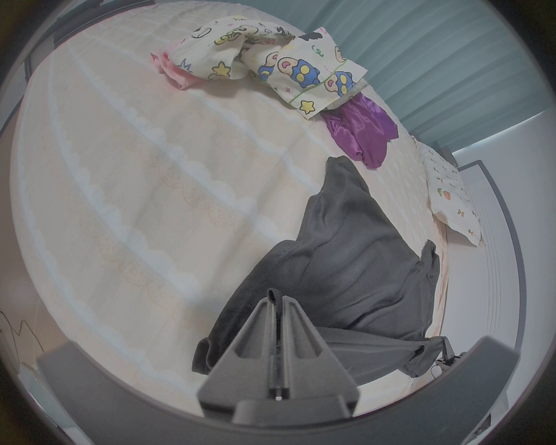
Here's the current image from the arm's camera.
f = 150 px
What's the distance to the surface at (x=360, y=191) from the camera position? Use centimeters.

It's roughly 16.9cm from the lens.

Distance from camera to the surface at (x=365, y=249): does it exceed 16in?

no

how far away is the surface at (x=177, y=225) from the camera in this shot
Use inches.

Roughly 4.1in from the viewpoint.

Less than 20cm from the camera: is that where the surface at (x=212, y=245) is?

yes

